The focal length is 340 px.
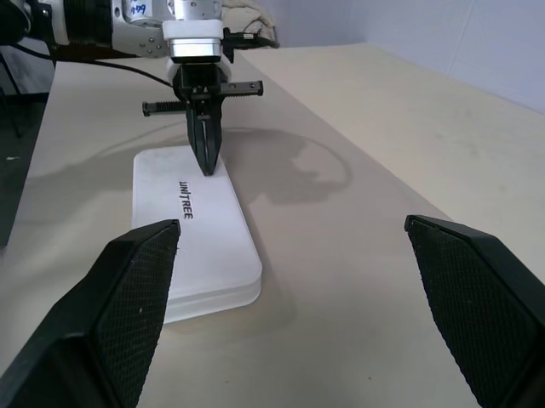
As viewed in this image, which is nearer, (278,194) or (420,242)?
(420,242)

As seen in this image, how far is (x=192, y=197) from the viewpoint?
1.002ft

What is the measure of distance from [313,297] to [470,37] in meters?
0.749

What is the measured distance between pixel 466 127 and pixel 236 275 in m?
0.470

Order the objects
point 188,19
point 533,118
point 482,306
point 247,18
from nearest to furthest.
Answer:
point 482,306 → point 188,19 → point 533,118 → point 247,18

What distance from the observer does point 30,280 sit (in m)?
0.252

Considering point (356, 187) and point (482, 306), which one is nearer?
point (482, 306)

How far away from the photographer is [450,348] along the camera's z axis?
7.8 cm

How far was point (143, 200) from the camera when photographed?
298 mm

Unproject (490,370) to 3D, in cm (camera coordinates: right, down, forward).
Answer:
(4.4, 3.3, 6.5)

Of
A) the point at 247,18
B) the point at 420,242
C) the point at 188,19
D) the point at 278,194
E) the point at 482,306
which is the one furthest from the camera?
the point at 247,18

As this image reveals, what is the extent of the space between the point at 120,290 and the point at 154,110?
33.7 cm

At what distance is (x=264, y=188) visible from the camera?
356 millimetres

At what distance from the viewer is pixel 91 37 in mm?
318

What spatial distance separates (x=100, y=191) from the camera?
0.343m

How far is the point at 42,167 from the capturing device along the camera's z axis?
1.226 ft

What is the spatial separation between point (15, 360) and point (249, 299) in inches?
7.61

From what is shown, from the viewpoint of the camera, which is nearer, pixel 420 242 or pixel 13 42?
pixel 420 242

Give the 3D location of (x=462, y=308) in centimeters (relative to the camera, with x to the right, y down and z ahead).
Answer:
(4.3, 2.3, 7.3)

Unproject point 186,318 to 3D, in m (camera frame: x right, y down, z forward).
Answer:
(-0.055, 0.079, 0.230)

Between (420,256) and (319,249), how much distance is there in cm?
19.4

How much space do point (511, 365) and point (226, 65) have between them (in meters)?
0.326

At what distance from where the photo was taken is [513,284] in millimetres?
62
